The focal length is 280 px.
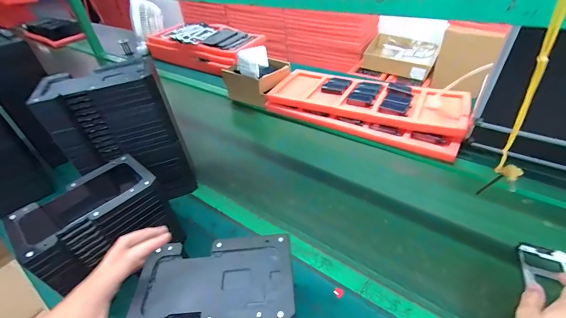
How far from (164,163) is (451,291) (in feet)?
1.861

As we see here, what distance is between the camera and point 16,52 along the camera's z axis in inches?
21.99

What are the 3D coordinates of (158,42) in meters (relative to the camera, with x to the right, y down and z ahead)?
(-0.558, -0.524, 1.249)

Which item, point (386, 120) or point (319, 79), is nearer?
point (386, 120)

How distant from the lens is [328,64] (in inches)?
88.70

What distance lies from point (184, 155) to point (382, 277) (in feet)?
1.453

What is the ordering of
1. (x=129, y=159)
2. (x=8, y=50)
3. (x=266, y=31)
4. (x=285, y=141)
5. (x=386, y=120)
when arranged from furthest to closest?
(x=266, y=31) > (x=285, y=141) > (x=386, y=120) > (x=8, y=50) > (x=129, y=159)

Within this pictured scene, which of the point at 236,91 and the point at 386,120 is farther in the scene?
the point at 236,91

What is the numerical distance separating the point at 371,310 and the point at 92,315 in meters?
0.370

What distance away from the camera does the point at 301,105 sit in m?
0.860

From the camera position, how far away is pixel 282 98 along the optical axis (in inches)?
34.65

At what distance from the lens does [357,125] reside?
0.776m

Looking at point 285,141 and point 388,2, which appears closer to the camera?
point 388,2

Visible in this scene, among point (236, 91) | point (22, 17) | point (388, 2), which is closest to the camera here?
point (388, 2)

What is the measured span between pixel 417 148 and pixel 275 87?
0.471 meters

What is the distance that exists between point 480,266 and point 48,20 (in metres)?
2.110

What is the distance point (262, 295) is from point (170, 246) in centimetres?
13.9

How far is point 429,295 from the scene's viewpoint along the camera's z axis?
1.490ft

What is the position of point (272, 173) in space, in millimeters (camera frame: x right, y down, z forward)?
(-28, 37, 723)

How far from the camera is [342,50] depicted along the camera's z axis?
2164 millimetres

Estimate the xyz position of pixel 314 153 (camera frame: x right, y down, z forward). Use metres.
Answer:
(0.095, -0.017, 0.855)

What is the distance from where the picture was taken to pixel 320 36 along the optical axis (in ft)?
7.074

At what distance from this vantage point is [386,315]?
0.422 metres
